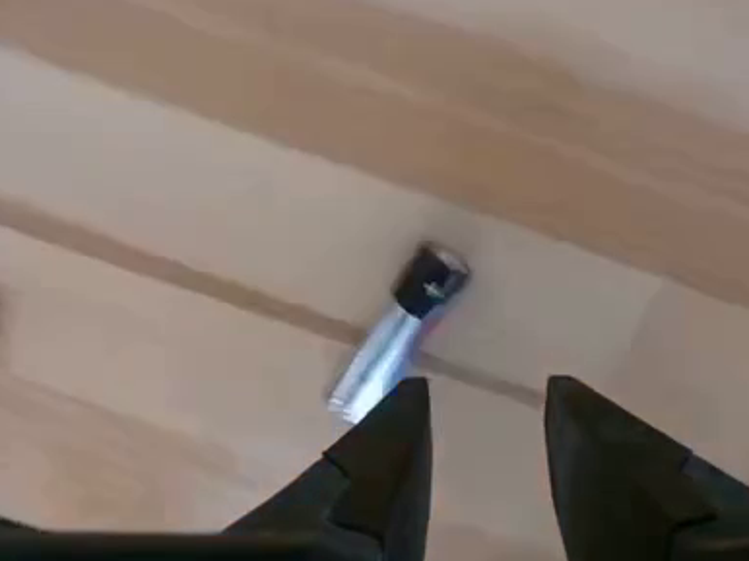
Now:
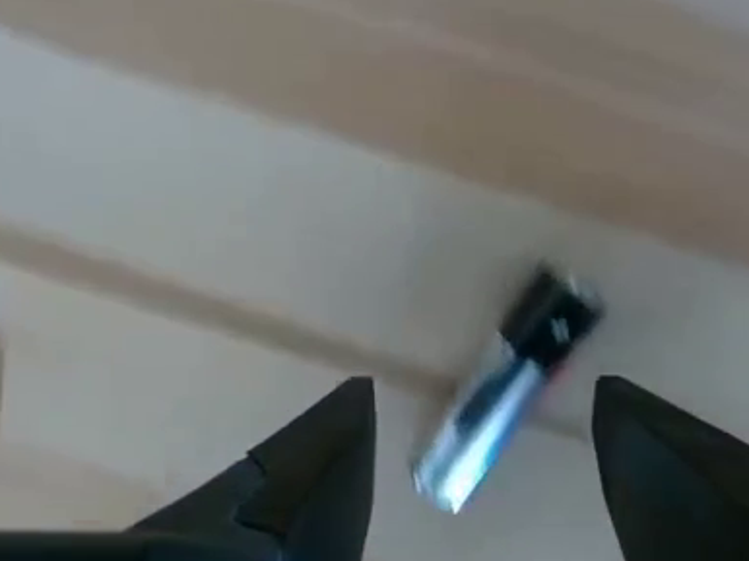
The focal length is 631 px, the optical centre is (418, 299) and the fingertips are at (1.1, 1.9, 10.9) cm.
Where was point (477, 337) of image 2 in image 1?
[378, 297]
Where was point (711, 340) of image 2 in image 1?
[552, 301]
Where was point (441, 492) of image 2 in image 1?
[349, 413]
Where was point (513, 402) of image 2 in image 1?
[401, 345]
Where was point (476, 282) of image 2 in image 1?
[376, 256]
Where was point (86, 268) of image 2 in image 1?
[83, 240]
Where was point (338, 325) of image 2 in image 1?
[277, 285]
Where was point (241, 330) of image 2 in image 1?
[210, 291]
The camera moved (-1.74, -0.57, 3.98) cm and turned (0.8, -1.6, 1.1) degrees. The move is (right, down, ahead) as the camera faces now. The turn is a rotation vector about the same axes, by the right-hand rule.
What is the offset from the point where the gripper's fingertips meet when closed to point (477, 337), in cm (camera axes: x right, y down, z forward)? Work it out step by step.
Same point in image 1: (378, 297)
Lens distortion: small
Without the rotation = (378, 297) rotated by (-0.8, 1.6, -1.1) degrees = (396, 306)
Parallax in x = 396 - 477 = -81 px
Pixels from centre = 396 - 418 = -22 px
Depth = (focal length * move right - pixels from centre * move ahead) / parallax = (631 * (-1.74) - (-22) * 3.98) / (-81) = (-1097.94 - (-87.56)) / (-81) = -1010.38 / (-81) = 12.5 cm
Right of the camera = (x - centre x) * depth / focal length = (477 - 418) * 12.5 / 631 = 1.2 cm
Down from the camera = (y - centre y) * depth / focal length = (337 - 299) * 12.5 / 631 = 0.8 cm
From the fingertips = (right, down, depth) - fingertips = (1.2, 0.8, 12.5) - (1.1, 1.9, 10.9) = (0.1, -1.1, 1.6) cm
Between the fingers? no
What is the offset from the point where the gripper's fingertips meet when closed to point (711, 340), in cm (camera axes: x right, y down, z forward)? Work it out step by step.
Same point in image 1: (552, 301)
Lens distortion: small
Without the rotation = (552, 301) rotated by (-0.8, 1.6, -1.1) degrees = (571, 307)
Parallax in x = 571 - 711 = -140 px
Pixels from centre = 571 - 418 = 153 px
Depth = (focal length * move right - pixels from centre * move ahead) / parallax = (631 * (-1.74) - 153 * 3.98) / (-140) = (-1097.94 - 608.94) / (-140) = -1706.88 / (-140) = 12.2 cm
Right of the camera = (x - centre x) * depth / focal length = (711 - 418) * 12.2 / 631 = 5.7 cm
Down from the camera = (y - centre y) * depth / focal length = (340 - 299) * 12.2 / 631 = 0.8 cm
From the fingertips = (right, down, depth) - fingertips = (5.7, 0.8, 12.2) - (1.1, 1.9, 10.9) = (4.6, -1.1, 1.3) cm
Between the fingers? no
